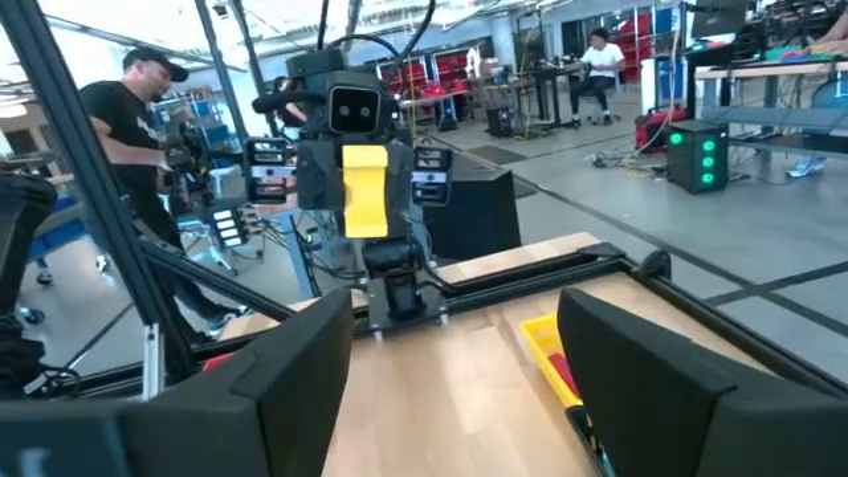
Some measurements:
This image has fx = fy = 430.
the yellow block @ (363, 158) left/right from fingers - left 54 millimetres
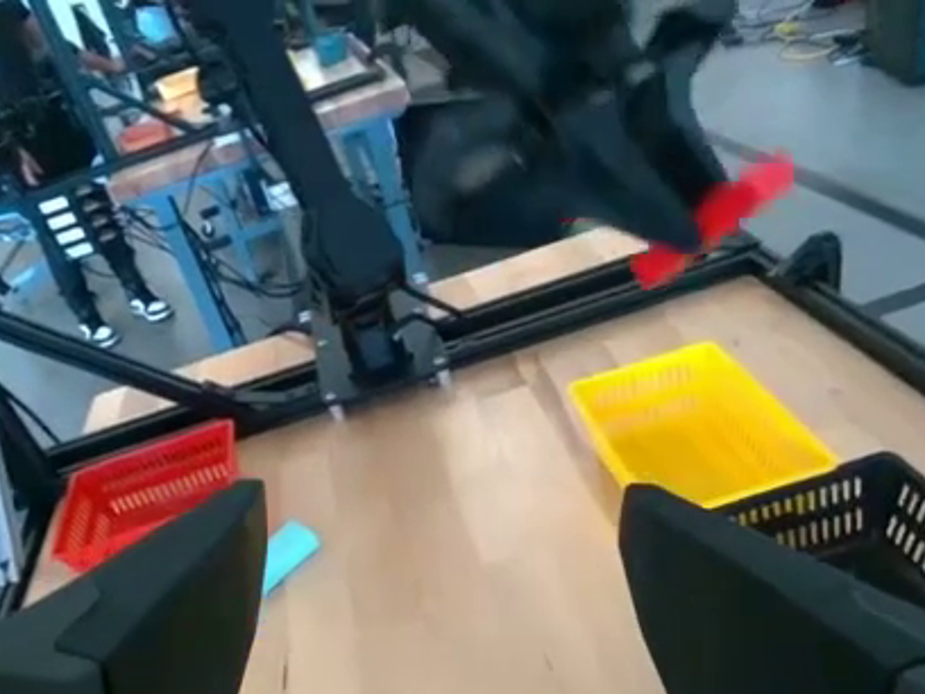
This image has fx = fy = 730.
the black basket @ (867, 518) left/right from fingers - right 280 millimetres
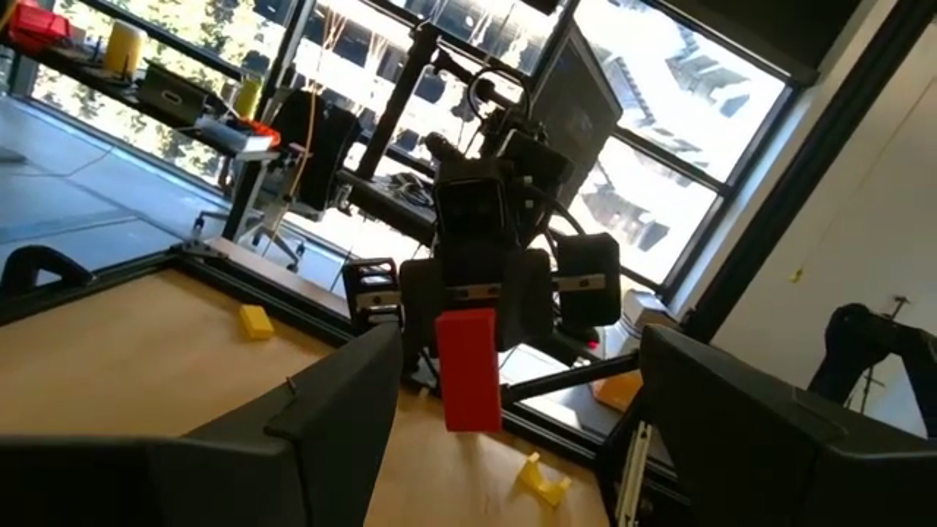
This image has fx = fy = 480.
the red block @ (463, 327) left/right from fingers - left 17 millimetres
